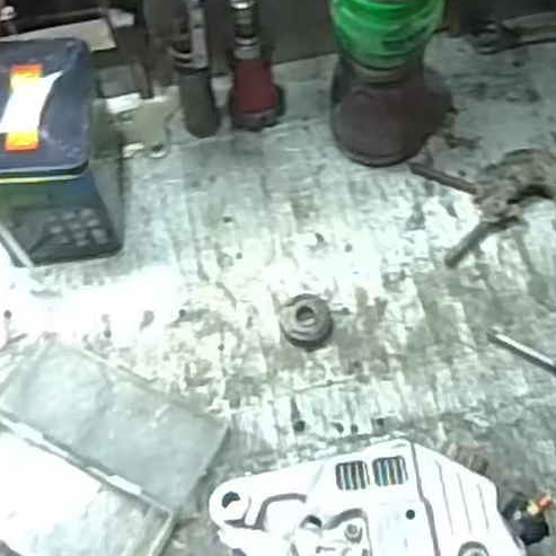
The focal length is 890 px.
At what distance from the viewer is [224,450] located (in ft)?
2.164

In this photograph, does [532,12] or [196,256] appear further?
[532,12]

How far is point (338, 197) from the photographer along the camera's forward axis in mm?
745

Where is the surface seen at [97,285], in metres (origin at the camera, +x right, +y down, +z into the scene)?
(-0.144, 0.004, 0.724)

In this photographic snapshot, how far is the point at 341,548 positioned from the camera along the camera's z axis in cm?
47.1

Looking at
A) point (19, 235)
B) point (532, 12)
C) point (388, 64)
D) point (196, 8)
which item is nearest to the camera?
point (196, 8)

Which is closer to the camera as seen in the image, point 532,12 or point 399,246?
point 399,246

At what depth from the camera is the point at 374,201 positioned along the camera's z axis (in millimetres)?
744

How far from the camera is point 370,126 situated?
71.0cm

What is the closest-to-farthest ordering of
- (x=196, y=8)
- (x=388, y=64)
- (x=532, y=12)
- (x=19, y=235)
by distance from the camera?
(x=196, y=8)
(x=388, y=64)
(x=19, y=235)
(x=532, y=12)

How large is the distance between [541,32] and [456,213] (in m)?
0.213

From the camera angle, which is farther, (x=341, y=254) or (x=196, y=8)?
(x=341, y=254)

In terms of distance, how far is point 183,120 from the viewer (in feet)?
2.574

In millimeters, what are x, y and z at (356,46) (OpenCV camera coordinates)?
(56, -164, 615)

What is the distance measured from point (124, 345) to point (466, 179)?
31.1 centimetres

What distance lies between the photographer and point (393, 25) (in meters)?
0.582

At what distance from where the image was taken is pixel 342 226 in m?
0.734

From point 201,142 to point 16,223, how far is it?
0.176 m

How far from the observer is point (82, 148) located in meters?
0.630

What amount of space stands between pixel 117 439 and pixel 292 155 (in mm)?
274

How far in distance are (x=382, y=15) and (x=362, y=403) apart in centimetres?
28.1

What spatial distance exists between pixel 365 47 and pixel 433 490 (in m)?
0.299

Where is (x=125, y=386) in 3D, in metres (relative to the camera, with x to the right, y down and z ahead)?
(-0.113, 0.078, 0.685)
